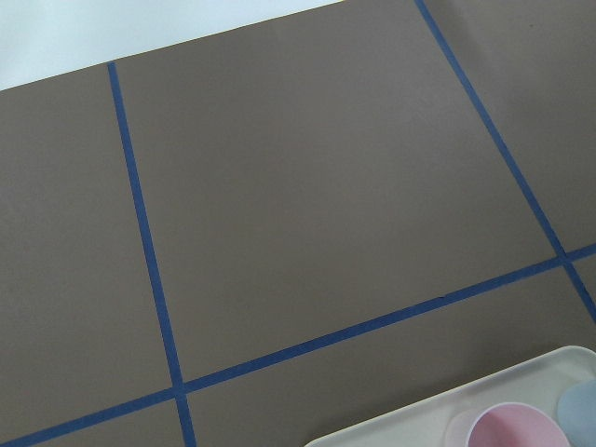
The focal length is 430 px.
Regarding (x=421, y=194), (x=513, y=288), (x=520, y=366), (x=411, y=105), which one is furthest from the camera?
(x=411, y=105)

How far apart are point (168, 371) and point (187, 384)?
2.3 centimetres

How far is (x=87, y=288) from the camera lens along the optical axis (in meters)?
0.434

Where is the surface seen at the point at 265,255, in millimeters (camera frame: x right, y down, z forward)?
(-33, 30, 444)

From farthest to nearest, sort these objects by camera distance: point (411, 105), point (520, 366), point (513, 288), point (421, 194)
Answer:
1. point (411, 105)
2. point (421, 194)
3. point (513, 288)
4. point (520, 366)

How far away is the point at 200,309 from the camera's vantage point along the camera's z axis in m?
0.425

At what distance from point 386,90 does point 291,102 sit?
11.3 centimetres

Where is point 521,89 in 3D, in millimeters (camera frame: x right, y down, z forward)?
(263, -161, 510)

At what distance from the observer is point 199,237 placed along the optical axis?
1.479 feet

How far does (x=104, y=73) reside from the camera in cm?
52.4

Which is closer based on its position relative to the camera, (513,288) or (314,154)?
(513,288)

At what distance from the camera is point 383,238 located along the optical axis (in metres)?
0.448

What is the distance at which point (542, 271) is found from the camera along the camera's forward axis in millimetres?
434

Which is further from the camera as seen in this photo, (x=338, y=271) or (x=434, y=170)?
(x=434, y=170)

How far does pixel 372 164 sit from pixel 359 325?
176 millimetres

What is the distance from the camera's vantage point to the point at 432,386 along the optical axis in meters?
0.398

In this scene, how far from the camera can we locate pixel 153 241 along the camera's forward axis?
17.73 inches

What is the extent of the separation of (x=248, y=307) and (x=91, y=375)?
15.7cm

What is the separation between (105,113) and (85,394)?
0.307 m

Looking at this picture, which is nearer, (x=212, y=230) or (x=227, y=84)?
(x=212, y=230)

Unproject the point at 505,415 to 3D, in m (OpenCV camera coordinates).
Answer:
(0.167, 0.154, 0.349)

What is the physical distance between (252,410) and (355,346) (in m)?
0.110

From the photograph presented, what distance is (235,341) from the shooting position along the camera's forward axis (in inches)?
16.31
